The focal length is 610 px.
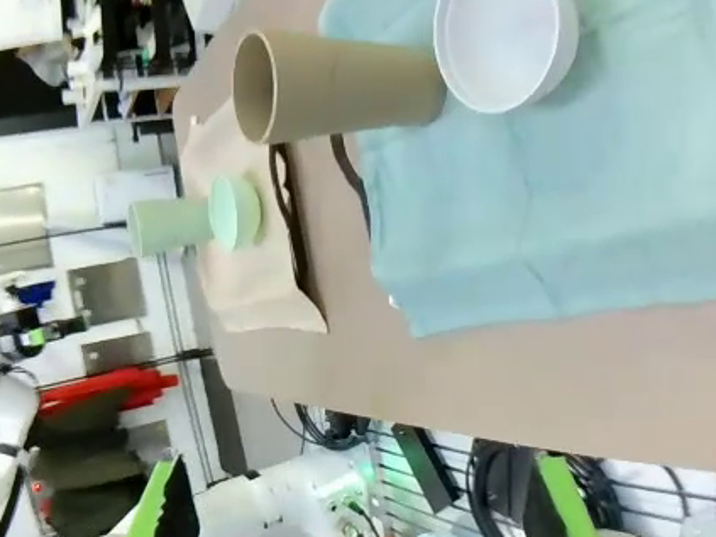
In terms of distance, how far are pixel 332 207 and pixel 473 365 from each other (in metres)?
0.261

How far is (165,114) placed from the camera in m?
3.566

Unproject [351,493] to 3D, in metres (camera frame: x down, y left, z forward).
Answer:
(0.386, 0.011, 1.012)

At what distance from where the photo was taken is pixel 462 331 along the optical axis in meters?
0.545

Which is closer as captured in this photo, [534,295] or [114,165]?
[534,295]

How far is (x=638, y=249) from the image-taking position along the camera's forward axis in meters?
0.355

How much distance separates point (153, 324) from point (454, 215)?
4.142 m

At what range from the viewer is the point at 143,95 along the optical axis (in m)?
3.607

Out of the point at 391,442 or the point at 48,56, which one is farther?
the point at 48,56

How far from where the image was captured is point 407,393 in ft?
2.090

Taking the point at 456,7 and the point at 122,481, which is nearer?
the point at 456,7

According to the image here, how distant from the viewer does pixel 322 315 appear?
2.526 feet

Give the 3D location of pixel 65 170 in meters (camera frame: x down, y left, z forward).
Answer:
(-0.731, 2.113, 4.087)

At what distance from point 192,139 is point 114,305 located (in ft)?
11.292

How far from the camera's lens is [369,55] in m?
0.449

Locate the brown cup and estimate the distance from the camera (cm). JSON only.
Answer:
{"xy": [334, 85], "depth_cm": 43.0}

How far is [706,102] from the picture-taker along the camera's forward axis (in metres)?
0.304

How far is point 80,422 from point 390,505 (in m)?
3.488
